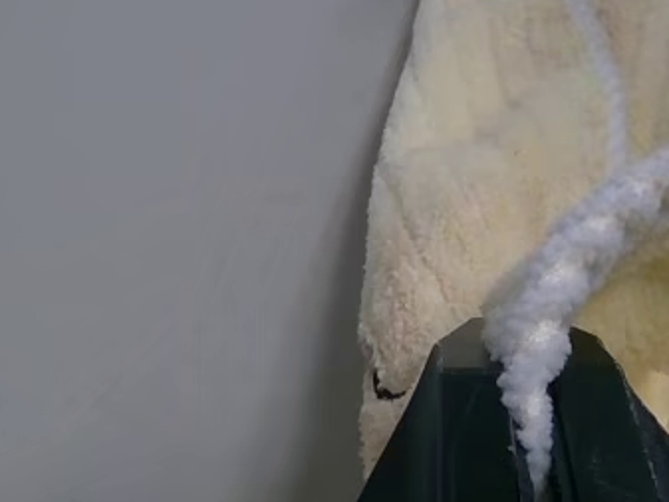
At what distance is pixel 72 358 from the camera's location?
0.184 metres

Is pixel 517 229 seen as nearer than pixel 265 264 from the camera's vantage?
Yes

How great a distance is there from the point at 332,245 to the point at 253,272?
2.0cm

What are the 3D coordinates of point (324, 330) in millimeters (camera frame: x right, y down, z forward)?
(-2, 17, 170)

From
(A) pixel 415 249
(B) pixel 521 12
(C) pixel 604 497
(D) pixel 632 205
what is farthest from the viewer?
(B) pixel 521 12

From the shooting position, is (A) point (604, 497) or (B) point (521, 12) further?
(B) point (521, 12)

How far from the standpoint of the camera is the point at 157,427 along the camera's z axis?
164 mm

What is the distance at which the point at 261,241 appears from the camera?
0.197 meters

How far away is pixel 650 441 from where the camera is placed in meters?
0.065

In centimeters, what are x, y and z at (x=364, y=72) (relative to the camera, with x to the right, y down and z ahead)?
(1.0, -5.6, 24.6)

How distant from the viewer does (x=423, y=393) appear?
7.1 centimetres

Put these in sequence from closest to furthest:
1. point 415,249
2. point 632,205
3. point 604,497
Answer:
point 604,497 < point 632,205 < point 415,249

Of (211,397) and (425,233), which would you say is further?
(211,397)

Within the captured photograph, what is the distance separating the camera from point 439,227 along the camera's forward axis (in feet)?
0.403

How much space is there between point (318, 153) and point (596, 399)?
6.22 inches

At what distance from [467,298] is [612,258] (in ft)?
0.099

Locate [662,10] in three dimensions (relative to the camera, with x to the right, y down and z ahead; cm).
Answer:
(9.4, -6.9, 21.6)

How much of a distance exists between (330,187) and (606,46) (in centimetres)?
8.2

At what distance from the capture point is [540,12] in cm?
21.7

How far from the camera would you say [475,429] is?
0.067 metres

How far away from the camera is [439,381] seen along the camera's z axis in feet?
0.236

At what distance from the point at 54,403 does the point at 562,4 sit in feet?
0.551
